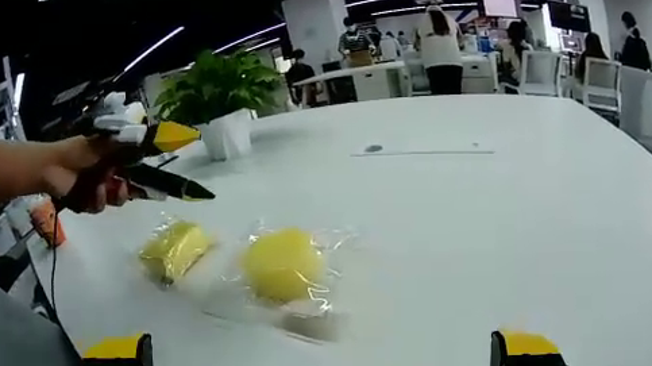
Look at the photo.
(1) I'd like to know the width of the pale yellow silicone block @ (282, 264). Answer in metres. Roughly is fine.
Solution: The pale yellow silicone block @ (282, 264): about 0.08 m.
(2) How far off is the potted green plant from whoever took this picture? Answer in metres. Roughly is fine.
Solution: It's roughly 0.67 m from the lens.
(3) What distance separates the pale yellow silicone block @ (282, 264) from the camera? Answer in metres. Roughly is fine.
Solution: 0.27 m or so.
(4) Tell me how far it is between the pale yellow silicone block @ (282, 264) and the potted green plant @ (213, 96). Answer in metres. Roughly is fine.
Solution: My estimate is 0.59 m.
